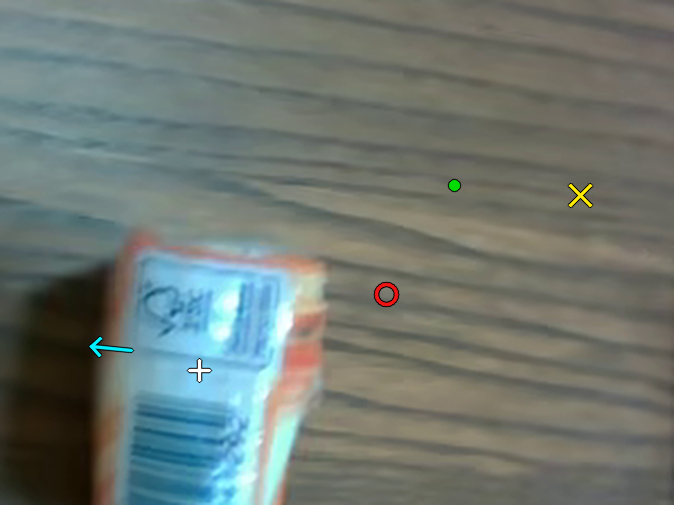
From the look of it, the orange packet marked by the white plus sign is 0.076 m from the camera.
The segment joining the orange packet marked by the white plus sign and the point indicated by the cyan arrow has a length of 0.058 m.
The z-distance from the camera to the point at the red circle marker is 0.156 m.
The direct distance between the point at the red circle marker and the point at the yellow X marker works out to 0.056 m.
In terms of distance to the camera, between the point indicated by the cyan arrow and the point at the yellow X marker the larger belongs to the point at the yellow X marker.
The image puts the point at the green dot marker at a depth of 0.166 m.
